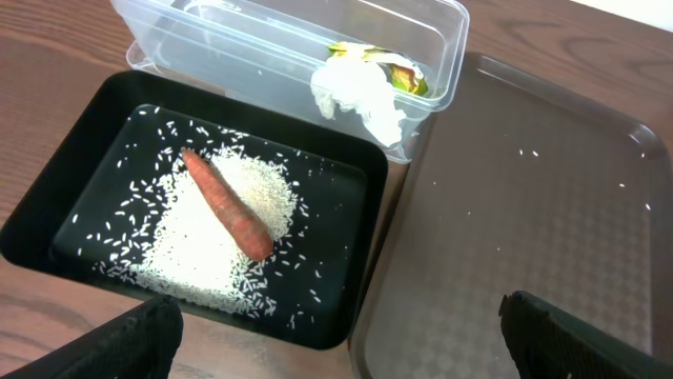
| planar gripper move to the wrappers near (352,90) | 0.013m right; 0.017m up. |
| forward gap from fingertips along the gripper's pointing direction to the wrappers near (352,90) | 0.252m. |
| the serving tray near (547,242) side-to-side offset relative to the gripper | 0.220m right. |
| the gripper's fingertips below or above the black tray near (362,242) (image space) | Below. |
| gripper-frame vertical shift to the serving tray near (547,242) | 0.135m down. |
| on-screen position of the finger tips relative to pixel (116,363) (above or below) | Above. |
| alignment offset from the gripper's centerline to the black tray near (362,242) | 0.022m right; 0.113m down. |
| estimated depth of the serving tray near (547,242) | 0.358m. |
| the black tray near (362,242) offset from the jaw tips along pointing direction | 0.195m. |
